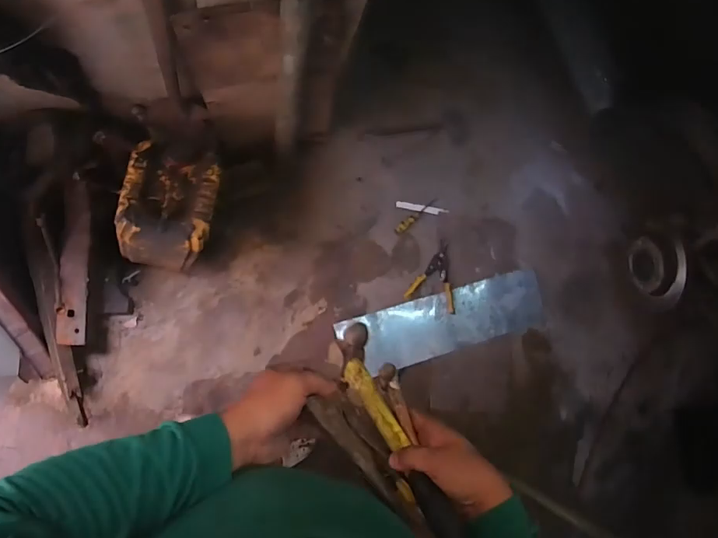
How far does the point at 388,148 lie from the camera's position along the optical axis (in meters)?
1.619

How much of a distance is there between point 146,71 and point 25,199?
0.544 metres

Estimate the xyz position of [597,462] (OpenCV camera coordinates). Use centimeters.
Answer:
(97.6, 70.0, 159.7)

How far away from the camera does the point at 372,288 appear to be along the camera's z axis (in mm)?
1513

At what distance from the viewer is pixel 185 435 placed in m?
0.382

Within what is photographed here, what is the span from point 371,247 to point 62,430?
3.768 feet

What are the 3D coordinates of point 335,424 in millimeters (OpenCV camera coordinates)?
(-20, 161, 479)

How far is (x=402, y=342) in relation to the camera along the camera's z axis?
1511 mm

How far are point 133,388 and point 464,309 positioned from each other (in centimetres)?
110.1

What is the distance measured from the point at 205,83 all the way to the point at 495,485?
3.465ft

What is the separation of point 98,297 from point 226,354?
1.413 ft

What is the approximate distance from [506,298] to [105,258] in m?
1.300

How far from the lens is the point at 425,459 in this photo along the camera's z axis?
1.544ft

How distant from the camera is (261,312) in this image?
1.424m

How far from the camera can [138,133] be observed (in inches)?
51.08

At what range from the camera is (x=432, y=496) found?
45.5 cm

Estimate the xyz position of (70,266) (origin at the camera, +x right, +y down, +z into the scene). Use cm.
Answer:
(-76.6, -1.9, 111.8)

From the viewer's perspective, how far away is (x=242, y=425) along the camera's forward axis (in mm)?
417
